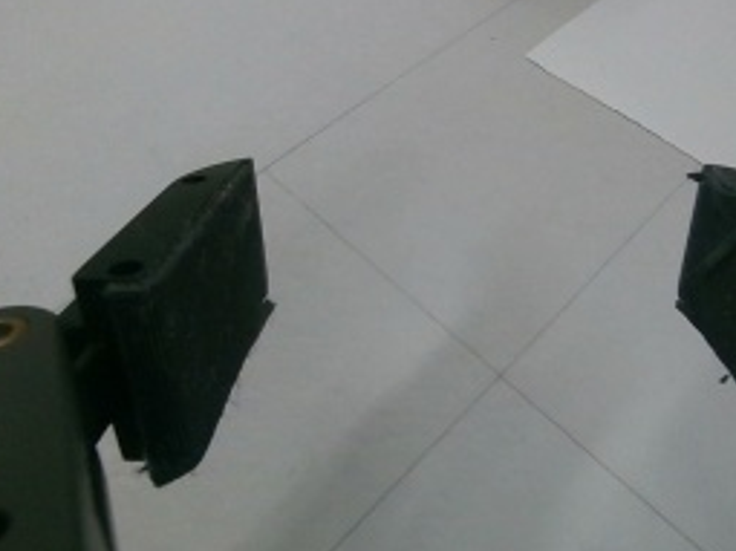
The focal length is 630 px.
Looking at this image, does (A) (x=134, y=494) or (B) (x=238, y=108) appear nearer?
(A) (x=134, y=494)

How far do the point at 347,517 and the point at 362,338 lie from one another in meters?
0.042

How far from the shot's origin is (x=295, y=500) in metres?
0.139

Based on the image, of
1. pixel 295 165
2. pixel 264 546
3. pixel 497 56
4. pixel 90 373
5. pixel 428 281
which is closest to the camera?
pixel 90 373

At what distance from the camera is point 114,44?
0.221m

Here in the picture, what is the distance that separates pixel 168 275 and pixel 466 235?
0.348ft

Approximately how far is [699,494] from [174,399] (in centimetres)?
11.5

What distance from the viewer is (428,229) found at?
0.174 metres

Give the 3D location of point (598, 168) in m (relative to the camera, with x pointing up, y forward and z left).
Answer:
(0.032, 0.183, -0.070)

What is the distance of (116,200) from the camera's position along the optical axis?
185 mm

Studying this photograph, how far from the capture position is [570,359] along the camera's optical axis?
0.151 metres

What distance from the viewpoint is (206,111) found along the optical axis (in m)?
0.202

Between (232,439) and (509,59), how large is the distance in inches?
5.92

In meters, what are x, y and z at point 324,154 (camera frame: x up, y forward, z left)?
(0.037, 0.191, 0.013)

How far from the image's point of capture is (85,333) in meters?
0.081

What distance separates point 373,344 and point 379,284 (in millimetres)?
18

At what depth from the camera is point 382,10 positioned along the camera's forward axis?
0.740ft

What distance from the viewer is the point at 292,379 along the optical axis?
0.154 meters

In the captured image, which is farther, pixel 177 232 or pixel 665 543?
pixel 665 543

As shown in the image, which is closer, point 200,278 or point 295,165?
point 200,278

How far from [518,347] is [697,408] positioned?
4.5 cm

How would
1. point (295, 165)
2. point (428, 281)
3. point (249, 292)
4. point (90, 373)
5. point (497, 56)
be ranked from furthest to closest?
point (497, 56) → point (295, 165) → point (428, 281) → point (249, 292) → point (90, 373)

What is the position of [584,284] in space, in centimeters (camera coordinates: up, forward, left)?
(-0.2, 16.2, -5.8)
